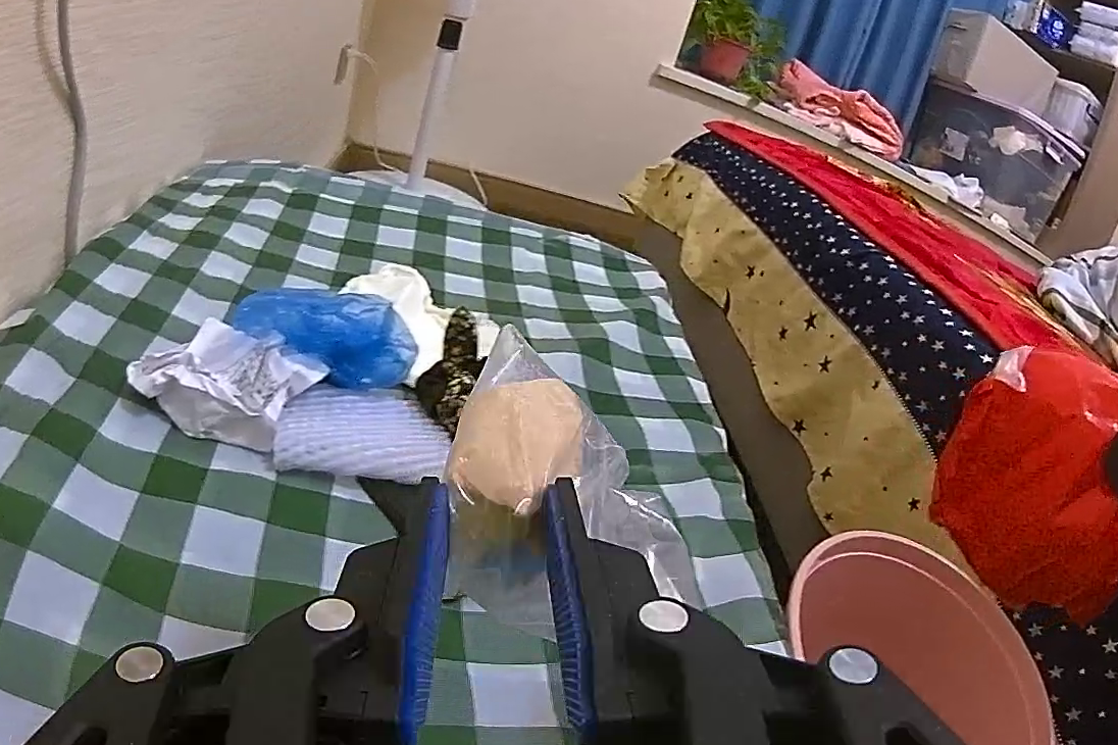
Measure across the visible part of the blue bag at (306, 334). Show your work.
Physical span ≈ 9.4 cm
Endpoints: (231, 326), (417, 348)
Span in pixels = √((417 − 231)² + (348 − 326)²) = 187 px
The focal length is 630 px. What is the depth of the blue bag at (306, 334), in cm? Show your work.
Distance = focal length × physical span / span in pixels = 630 × 9.4 / 187 = 31.7 cm
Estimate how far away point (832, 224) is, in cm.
68.1
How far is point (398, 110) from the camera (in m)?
1.514
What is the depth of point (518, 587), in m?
0.132
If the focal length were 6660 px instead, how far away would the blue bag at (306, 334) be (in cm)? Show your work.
Distance = focal length × physical span / span in pixels = 6660 × 9.4 / 187 = 334.8 cm
